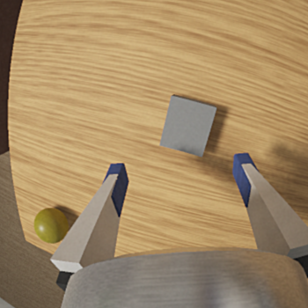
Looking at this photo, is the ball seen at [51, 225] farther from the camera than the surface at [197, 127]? yes
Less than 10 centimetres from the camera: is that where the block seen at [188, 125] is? no
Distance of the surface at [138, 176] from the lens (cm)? 19.8 centimetres
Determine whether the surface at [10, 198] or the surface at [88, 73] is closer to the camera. the surface at [88, 73]
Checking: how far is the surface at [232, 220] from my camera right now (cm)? 19.3 centimetres
